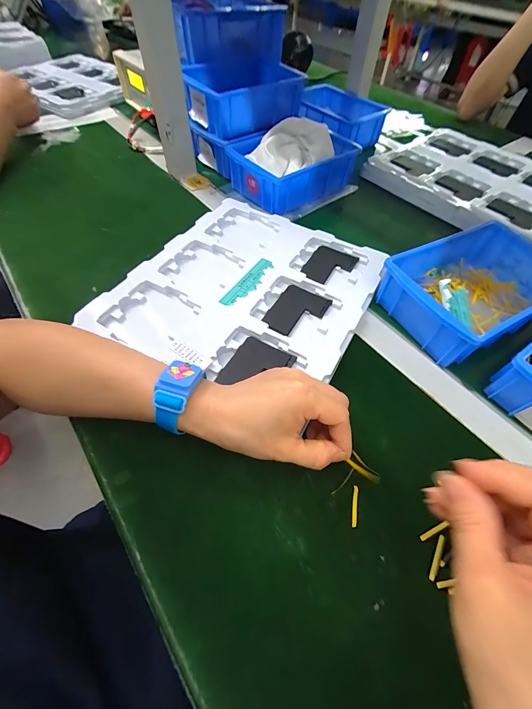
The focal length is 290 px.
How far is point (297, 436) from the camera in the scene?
0.223 m

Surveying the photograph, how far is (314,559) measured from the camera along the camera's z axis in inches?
8.89

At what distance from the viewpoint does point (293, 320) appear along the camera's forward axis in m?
0.354

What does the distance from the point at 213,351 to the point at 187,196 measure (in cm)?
36.1

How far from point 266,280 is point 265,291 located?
20 mm

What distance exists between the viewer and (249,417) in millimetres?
211

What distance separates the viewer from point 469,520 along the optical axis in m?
0.156

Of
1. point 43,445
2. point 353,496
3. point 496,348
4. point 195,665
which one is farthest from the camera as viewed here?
point 43,445

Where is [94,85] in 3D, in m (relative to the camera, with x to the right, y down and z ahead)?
(-0.469, -0.738, 0.804)

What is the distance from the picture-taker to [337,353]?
323 millimetres

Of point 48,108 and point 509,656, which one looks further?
point 48,108

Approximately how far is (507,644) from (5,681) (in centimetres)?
25.7

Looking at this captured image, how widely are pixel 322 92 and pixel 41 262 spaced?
2.342ft

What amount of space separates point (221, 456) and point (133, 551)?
0.094 metres

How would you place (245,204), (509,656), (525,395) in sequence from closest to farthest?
(509,656)
(525,395)
(245,204)

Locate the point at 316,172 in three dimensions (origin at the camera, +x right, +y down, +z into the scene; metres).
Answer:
(0.080, -0.289, 0.466)

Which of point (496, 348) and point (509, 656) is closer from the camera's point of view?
point (509, 656)

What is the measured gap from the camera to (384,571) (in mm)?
224

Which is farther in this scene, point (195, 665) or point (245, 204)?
point (245, 204)

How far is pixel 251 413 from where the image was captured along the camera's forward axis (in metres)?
0.211

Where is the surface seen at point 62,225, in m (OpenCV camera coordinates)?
(-0.315, -0.200, 0.454)

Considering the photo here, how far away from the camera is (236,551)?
227 mm

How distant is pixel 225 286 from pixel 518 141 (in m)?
0.814
